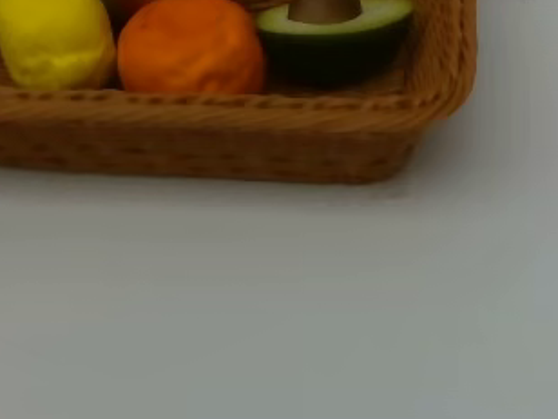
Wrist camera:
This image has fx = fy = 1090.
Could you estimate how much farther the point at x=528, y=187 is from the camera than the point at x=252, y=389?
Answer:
~86 millimeters
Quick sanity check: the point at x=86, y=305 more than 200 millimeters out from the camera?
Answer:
yes
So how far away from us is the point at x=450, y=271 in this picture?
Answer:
~518 millimeters
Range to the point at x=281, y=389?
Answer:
~471 millimeters
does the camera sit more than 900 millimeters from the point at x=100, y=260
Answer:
no
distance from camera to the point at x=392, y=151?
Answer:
~533 millimeters
